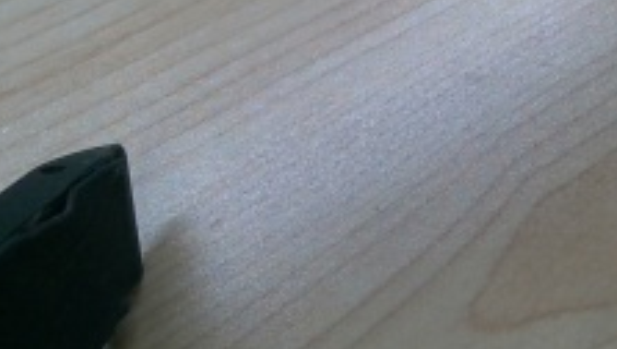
| nearer to lens (the surface at (532, 294) / the surface at (23, 120)) | the surface at (532, 294) |
| nearer to lens (the surface at (172, 98) / the surface at (513, 311)) | the surface at (513, 311) |
| the surface at (236, 300) observed depth | 0.100 m |
| distance from camera to the surface at (421, 247) | 0.101 m |
| 3D distance between the surface at (172, 98) and the surface at (532, 294) | 0.073 m |
| the surface at (565, 167) z-depth | 0.103 m |
| Euclidean distance the surface at (565, 167) to the surface at (421, 247) | 0.030 m |
